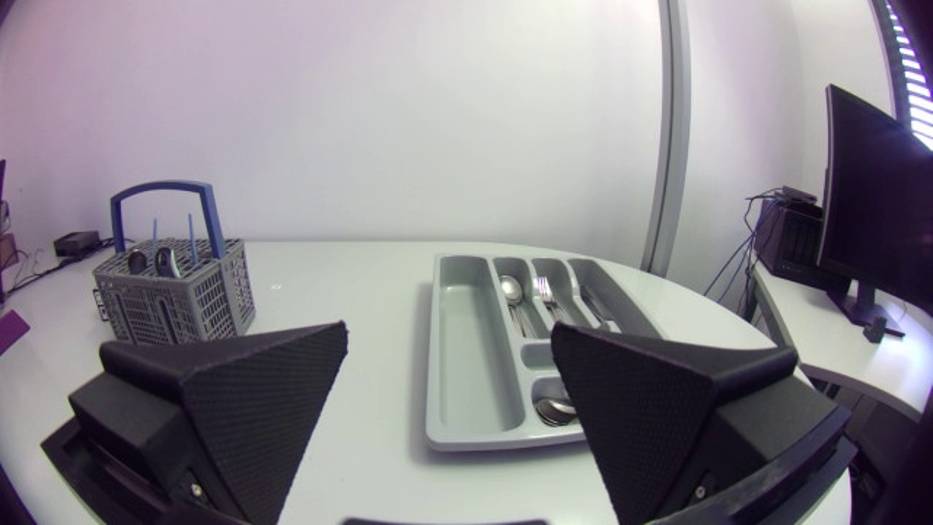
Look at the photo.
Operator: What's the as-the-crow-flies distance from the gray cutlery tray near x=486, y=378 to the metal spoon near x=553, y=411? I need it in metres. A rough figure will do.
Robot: Roughly 0.09 m
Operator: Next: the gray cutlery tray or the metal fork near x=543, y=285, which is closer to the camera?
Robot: The gray cutlery tray
